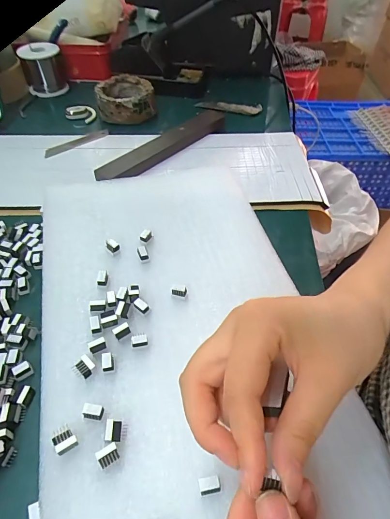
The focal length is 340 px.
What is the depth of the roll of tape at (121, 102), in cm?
51.7
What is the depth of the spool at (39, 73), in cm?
55.5
